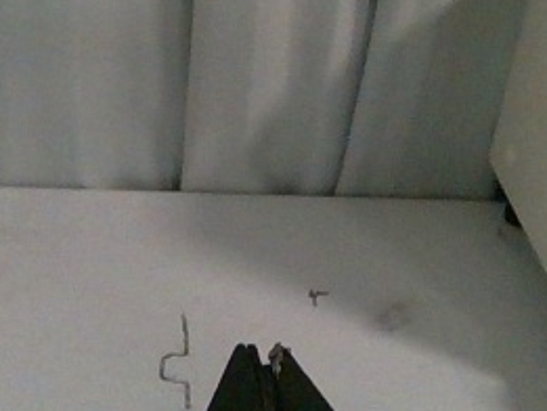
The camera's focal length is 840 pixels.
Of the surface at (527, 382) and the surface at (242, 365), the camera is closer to the surface at (242, 365).
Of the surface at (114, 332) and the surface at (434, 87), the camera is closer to the surface at (114, 332).
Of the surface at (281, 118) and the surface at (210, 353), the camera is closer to the surface at (210, 353).
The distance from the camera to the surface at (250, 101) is 54.7 centimetres.
